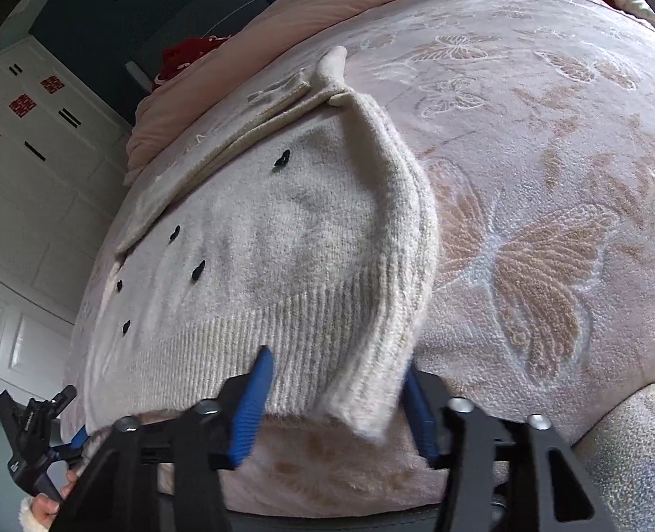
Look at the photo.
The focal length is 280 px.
Is the gap between the camera and the point at [221, 224] smaller than 40 centimeters? Write 1 for yes and 0 for no. -> 1
Which is further into the scene, the point at [460, 148] or the point at [443, 327]? -> point at [460, 148]
If you measured from the camera, would the folded-in sleeve at [399, 249] or the point at [331, 56] be closer? -> folded-in sleeve at [399, 249]
i need the depth for the point at [368, 438]
In cm, please. -> 9.4
